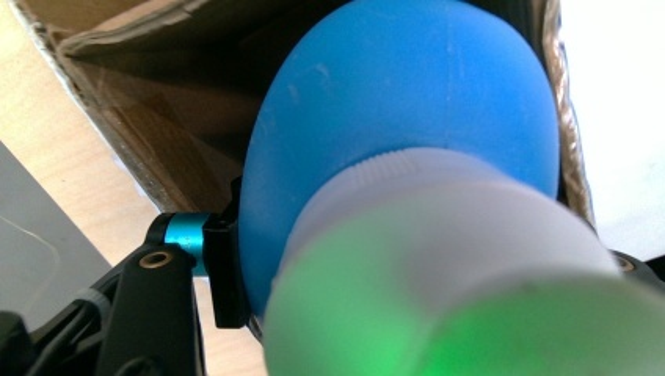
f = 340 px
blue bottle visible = 1
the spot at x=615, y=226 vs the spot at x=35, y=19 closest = spot at x=35, y=19
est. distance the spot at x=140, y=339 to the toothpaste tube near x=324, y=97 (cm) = no toothpaste tube visible
